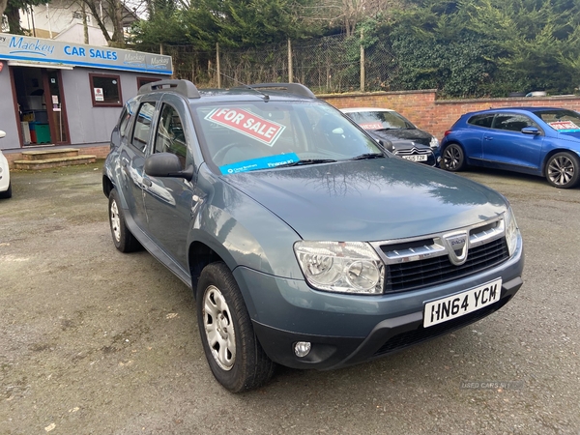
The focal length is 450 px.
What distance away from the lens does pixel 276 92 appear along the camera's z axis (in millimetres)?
4129

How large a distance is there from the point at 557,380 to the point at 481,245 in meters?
0.96

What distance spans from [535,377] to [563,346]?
47 cm

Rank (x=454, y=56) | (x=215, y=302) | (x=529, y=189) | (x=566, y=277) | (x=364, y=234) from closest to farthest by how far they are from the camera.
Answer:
(x=364, y=234), (x=215, y=302), (x=566, y=277), (x=529, y=189), (x=454, y=56)

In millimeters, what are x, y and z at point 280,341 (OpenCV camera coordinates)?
(-44, 594, 2150)

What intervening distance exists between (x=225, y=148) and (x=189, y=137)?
0.91 ft

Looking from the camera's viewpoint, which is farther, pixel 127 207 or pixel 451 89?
pixel 451 89

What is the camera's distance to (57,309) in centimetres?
365

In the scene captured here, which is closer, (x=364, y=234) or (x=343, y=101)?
(x=364, y=234)

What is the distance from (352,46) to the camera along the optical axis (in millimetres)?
15078

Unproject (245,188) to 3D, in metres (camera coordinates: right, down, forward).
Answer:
(-0.26, -0.16, 2.58)

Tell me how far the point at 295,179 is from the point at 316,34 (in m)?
14.4

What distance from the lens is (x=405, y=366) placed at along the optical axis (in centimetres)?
277

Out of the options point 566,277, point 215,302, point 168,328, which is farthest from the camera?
point 566,277

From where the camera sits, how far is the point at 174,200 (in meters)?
3.14

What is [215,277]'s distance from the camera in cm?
246

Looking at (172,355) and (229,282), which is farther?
(172,355)

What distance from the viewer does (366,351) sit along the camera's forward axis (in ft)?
7.01

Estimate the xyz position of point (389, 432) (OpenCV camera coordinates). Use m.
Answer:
(0.49, 1.06, 2.22)

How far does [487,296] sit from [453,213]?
0.48m

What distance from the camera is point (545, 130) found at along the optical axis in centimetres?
838

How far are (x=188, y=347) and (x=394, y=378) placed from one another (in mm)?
1374

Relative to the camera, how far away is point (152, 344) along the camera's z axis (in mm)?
3096
